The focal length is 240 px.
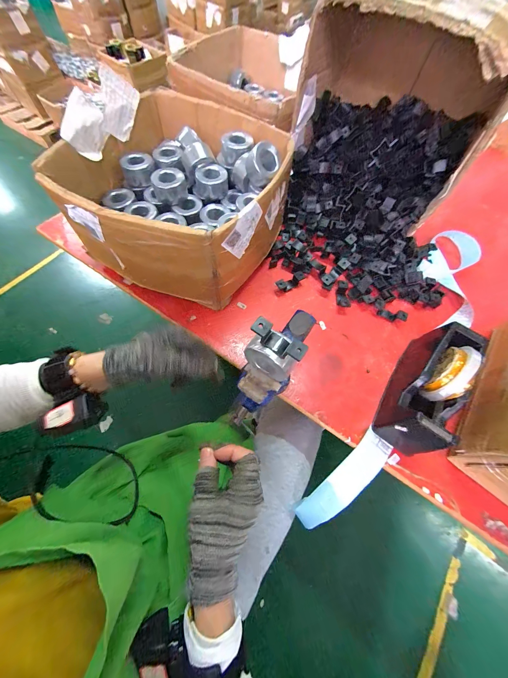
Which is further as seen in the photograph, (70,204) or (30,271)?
(30,271)

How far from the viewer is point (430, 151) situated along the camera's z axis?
47.3 cm

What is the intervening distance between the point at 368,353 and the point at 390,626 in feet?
4.163

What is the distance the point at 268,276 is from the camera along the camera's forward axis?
0.506 meters

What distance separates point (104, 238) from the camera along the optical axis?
0.372m

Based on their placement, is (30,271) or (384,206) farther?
(30,271)

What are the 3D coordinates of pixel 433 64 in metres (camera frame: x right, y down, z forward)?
(0.352, -0.538, 0.461)

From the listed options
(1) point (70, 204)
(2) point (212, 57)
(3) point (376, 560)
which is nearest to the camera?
(1) point (70, 204)

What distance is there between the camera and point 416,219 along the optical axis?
1.611ft

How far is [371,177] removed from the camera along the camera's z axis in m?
0.505

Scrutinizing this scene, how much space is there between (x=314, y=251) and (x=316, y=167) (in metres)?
0.182

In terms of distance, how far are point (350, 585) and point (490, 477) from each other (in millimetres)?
1231

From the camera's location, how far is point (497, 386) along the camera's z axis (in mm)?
365

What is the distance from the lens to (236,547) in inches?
9.13

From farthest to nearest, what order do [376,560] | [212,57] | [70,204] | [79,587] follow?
[376,560] > [212,57] > [70,204] > [79,587]

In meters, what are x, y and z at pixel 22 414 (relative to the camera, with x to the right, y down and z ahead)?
(-0.280, 0.091, 0.285)

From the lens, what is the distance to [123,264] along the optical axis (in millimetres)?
416

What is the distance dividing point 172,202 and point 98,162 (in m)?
0.140

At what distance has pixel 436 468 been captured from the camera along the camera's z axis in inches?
14.25

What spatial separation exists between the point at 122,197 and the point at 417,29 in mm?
631

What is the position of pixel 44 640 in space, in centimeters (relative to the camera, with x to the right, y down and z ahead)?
(-16.5, 23.8, 18.6)

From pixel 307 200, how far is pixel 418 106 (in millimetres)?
274

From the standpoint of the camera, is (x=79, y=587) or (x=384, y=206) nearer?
(x=79, y=587)
